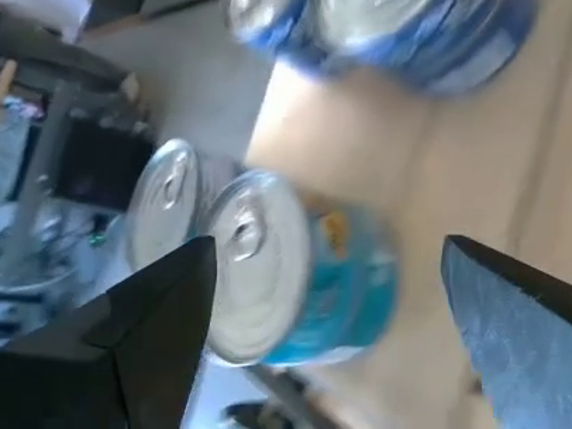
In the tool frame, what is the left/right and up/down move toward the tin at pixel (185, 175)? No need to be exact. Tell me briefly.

You'd move 7 cm left and 3 cm down.

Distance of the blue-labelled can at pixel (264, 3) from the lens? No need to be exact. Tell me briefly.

26 cm from the camera.

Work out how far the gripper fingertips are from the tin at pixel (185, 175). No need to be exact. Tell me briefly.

17 cm.

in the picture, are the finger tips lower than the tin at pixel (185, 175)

Yes.

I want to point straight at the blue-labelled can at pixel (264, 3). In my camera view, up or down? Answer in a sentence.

Head up to aim at the blue-labelled can at pixel (264, 3).

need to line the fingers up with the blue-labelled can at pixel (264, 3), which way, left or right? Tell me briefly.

It's left for the blue-labelled can at pixel (264, 3).

